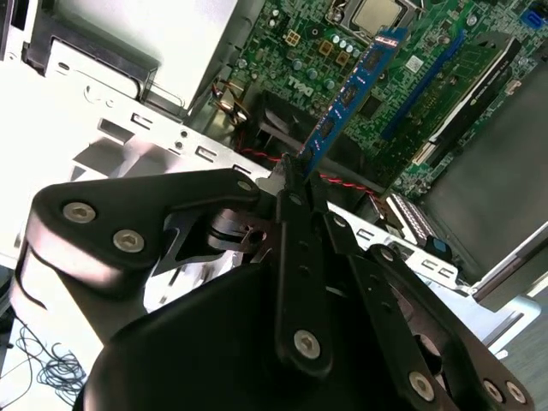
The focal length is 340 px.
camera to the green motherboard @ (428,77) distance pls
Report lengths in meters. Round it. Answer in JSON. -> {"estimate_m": 0.31}
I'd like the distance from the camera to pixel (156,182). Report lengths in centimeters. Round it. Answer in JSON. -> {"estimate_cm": 10}
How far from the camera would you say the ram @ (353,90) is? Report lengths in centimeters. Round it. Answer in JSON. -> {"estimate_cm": 15}
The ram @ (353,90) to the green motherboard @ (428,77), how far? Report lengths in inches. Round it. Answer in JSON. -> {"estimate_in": 8}
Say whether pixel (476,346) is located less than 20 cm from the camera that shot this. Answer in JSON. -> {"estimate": true}
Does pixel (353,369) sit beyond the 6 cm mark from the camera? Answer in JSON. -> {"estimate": true}
